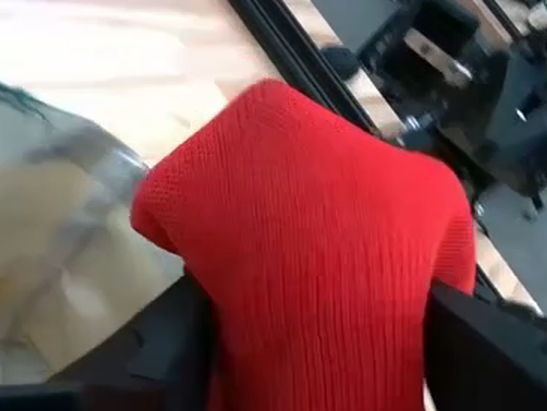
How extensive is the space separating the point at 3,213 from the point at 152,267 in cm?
4.5

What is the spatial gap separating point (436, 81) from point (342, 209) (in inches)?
9.71

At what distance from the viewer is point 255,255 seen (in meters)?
0.086

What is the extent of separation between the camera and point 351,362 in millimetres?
81

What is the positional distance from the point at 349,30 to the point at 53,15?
9.286 feet

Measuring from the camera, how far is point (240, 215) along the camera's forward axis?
0.291ft

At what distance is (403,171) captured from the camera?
95 millimetres

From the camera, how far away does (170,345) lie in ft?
0.233

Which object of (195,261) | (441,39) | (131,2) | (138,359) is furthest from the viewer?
(131,2)

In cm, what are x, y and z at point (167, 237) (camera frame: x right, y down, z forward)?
(-2.1, 0.6, 9.6)

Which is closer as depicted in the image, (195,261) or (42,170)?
(195,261)

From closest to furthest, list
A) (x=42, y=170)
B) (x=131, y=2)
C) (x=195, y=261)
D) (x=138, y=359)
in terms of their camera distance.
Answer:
(x=138, y=359)
(x=195, y=261)
(x=42, y=170)
(x=131, y=2)

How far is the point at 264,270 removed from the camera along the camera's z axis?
0.085 metres

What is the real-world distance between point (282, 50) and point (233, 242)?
48.4 cm

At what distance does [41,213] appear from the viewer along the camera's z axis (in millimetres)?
151

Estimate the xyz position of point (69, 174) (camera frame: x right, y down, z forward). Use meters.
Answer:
(-0.061, -0.009, 0.148)

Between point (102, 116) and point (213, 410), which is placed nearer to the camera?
point (213, 410)

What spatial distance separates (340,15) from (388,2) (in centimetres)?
96.1

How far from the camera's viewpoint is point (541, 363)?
6.3cm

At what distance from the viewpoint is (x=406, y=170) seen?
96mm

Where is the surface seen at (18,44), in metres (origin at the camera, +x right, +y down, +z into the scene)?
(-0.175, -0.111, 0.340)

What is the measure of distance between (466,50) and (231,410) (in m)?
0.283

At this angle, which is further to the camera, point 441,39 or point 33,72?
point 33,72
